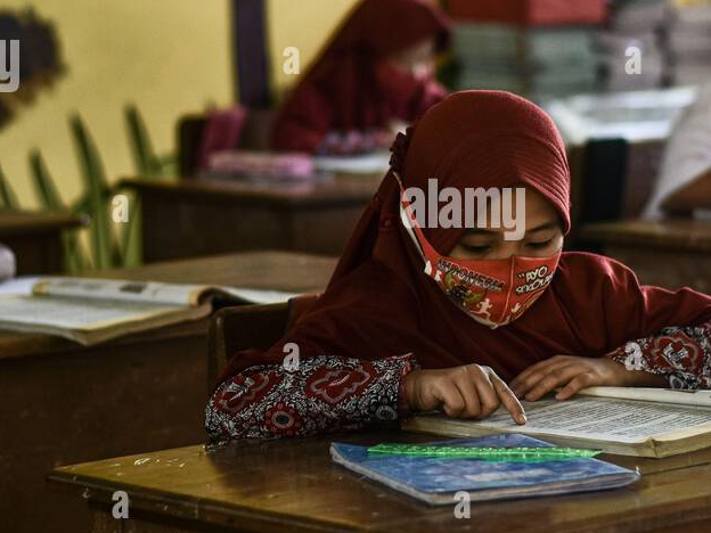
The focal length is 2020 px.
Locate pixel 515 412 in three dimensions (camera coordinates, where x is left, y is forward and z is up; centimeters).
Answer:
(-17, 209, -15)

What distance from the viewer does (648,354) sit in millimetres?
2265

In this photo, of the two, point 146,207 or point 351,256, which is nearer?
point 351,256

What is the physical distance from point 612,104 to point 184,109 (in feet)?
4.81

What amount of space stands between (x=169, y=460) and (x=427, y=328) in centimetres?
38

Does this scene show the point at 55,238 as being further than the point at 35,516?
Yes

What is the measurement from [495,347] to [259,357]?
0.29m

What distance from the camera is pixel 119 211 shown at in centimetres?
673

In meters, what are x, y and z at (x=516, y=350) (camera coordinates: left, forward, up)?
(-0.19, 2.33, -0.10)

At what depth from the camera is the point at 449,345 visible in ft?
7.54

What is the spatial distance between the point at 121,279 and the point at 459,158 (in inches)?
51.3

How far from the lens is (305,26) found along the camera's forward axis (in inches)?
274

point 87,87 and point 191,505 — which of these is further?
point 87,87

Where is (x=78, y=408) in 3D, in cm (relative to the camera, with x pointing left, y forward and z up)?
(41, 298, -21)

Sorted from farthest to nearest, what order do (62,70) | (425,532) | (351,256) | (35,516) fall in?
(62,70)
(35,516)
(351,256)
(425,532)

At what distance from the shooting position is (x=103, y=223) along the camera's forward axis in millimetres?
6687

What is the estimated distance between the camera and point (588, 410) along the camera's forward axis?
2.13 metres

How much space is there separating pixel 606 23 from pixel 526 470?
557 cm

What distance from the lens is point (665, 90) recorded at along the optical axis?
7331 mm

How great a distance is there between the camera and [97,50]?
6.56 meters

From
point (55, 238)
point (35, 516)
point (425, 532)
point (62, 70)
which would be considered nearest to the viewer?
point (425, 532)

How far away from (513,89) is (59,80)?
156 centimetres

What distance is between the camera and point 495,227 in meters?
2.17
